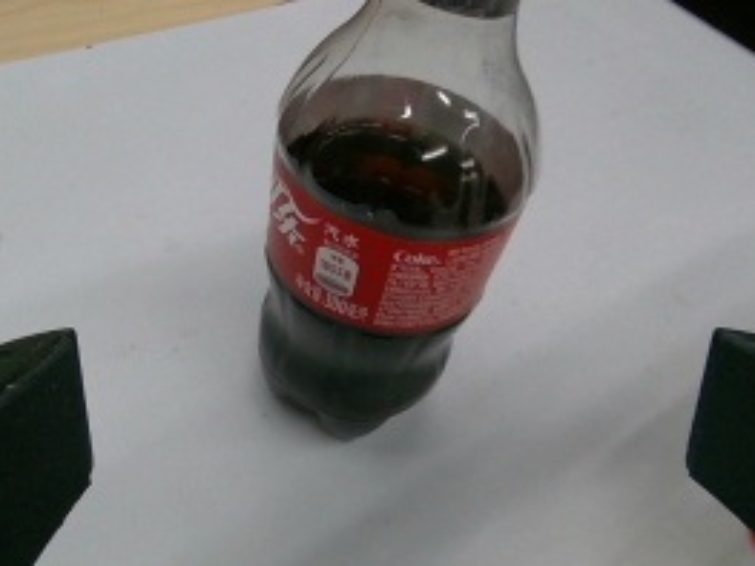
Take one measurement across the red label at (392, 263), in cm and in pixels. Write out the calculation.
Real size ≈ 5.5 cm
Edges: (270, 231), (484, 288)
Size in the image = √((484 - 270)² + (288 - 231)²) = 221 px
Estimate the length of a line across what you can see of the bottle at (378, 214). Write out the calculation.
Real size ≈ 5.7 cm
Edges: (270, 206), (513, 226)
Size in the image = √((513 - 270)² + (226 - 206)²) = 244 px
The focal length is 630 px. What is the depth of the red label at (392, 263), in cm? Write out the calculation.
Distance = focal length × real size / size in the image = 630 × 5.5 / 221 = 15.7 cm
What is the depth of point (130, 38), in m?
0.320
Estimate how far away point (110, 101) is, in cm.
28.8
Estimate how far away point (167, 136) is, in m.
0.280
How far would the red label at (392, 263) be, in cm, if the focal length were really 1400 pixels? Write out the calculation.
Distance = focal length × real size / size in the image = 1400 × 5.5 / 221 = 34.8 cm
